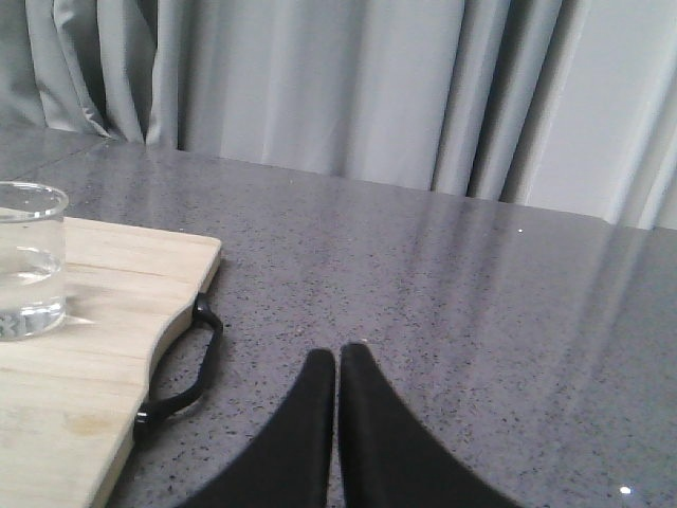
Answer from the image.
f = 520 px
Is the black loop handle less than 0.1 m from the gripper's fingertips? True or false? false
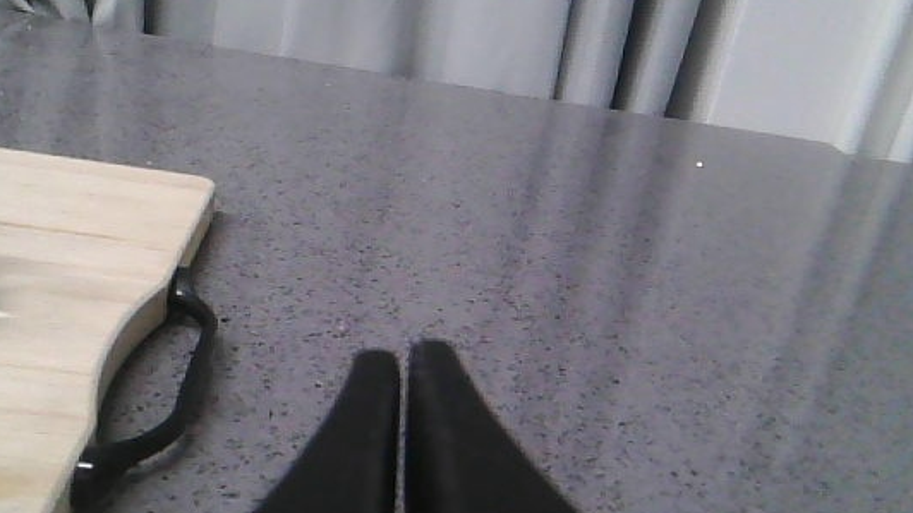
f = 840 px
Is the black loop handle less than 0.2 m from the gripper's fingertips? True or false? true
